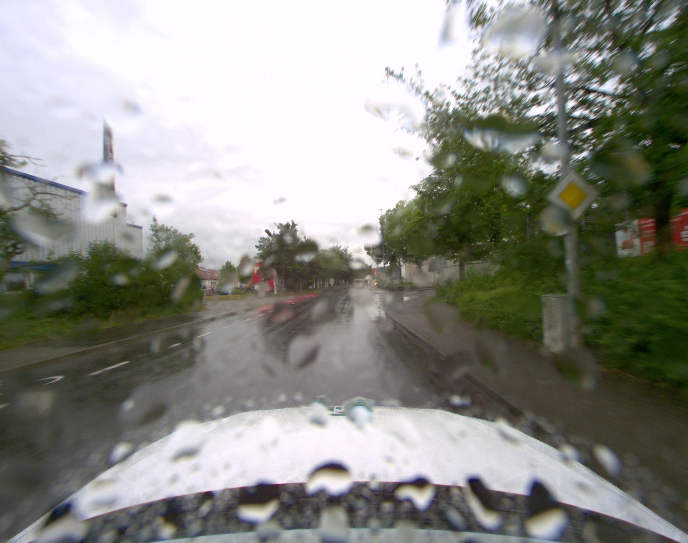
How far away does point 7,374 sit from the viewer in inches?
224

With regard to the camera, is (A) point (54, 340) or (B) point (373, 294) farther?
(B) point (373, 294)

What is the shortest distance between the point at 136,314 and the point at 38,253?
4456 mm

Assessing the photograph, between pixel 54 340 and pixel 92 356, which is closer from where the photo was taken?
pixel 92 356

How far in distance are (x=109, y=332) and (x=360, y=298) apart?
153 ft

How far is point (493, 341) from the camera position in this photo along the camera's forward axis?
23.0ft

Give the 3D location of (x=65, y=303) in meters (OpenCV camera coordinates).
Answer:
(-9.81, 1.11, 11.43)

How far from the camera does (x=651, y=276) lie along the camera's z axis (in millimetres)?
4456

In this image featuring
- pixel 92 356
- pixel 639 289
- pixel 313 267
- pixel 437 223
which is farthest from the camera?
pixel 313 267

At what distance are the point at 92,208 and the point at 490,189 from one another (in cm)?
1721

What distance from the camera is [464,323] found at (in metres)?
10.1

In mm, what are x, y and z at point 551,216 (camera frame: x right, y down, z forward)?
(10026, -2632, 16245)

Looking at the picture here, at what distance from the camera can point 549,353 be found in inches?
227

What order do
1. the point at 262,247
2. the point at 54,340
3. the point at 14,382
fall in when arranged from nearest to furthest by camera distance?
the point at 14,382
the point at 54,340
the point at 262,247

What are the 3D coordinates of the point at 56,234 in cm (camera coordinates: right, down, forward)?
(-1040, -130, 1180)

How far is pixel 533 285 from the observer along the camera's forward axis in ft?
25.0

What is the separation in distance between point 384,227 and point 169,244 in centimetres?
2561

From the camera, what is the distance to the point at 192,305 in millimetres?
17882

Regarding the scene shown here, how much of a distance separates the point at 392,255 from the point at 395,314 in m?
30.0

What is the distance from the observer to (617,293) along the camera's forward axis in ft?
15.9

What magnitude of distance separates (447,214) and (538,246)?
31.4 feet

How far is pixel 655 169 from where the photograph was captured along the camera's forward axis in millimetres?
4551

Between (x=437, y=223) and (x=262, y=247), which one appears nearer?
(x=437, y=223)
